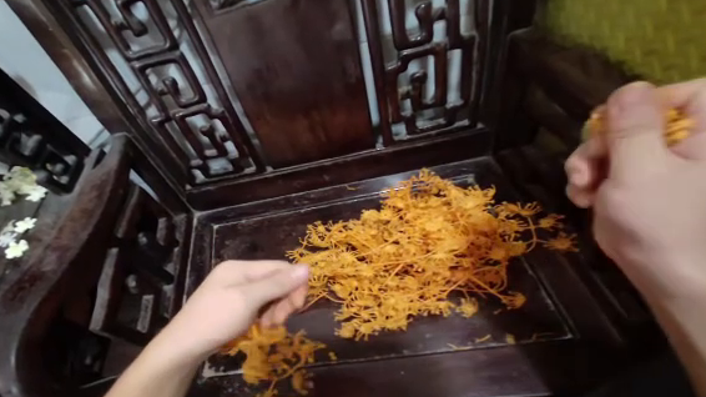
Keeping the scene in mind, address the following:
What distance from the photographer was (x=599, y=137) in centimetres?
26.1

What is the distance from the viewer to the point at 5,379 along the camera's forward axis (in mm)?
256

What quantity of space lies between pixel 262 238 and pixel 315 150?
206mm

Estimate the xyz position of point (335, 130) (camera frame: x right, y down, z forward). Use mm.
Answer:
(-31, -129, 640)

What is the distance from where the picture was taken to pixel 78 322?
0.434 m

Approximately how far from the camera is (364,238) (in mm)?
548

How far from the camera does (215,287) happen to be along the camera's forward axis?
0.854 ft

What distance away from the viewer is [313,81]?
0.585 metres

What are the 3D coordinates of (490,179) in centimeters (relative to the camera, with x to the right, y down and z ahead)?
(21.7, -3.3, 70.4)

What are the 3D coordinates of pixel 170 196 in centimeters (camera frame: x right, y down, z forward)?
(-32.9, -0.8, 68.4)

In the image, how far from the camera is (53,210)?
51.2 centimetres

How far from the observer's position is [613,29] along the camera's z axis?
1.716 ft

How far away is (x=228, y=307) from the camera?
244mm

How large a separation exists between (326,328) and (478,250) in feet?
0.776
